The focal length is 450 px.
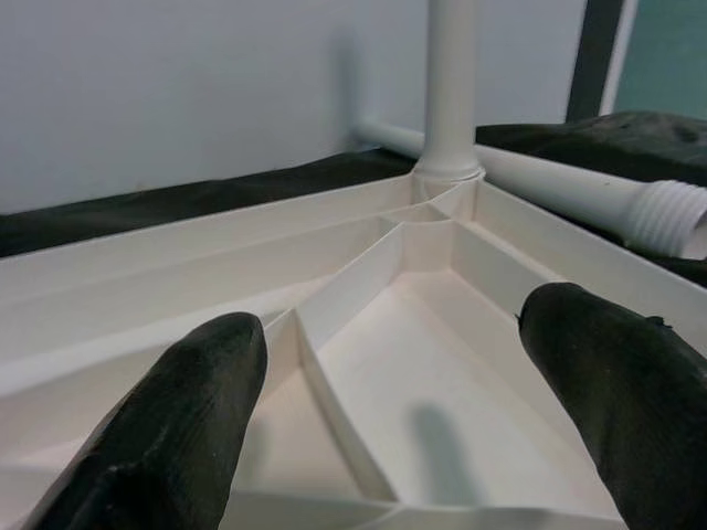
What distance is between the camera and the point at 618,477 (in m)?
0.072

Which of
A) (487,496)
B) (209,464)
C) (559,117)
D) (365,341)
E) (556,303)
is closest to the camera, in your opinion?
(209,464)

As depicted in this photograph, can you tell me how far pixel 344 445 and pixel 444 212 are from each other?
187 mm

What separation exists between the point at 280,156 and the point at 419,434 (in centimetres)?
43.6

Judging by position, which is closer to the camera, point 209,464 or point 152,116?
point 209,464

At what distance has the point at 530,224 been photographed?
11.92 inches

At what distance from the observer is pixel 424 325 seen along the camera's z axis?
0.249 m

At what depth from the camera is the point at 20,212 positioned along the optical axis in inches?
18.08

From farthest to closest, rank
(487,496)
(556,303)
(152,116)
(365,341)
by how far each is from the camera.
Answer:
(152,116)
(365,341)
(487,496)
(556,303)

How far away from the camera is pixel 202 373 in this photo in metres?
0.072

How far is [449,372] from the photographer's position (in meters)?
0.214

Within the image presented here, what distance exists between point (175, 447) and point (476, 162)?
33.7cm

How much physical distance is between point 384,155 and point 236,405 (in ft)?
1.652

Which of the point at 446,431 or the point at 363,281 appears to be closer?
the point at 446,431

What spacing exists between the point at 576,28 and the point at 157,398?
2.634 feet

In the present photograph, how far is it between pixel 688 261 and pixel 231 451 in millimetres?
301

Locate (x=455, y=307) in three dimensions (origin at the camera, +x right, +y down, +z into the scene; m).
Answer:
(0.057, 0.025, 0.263)

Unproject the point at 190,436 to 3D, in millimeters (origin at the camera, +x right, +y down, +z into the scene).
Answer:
(-24, 25, 64)

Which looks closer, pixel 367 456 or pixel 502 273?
pixel 367 456

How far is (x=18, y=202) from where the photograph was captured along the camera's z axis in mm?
478

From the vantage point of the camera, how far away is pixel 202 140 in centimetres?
51.2

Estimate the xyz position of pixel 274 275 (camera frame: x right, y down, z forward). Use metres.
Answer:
(-0.050, 0.006, 0.270)

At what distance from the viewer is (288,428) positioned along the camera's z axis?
0.185m
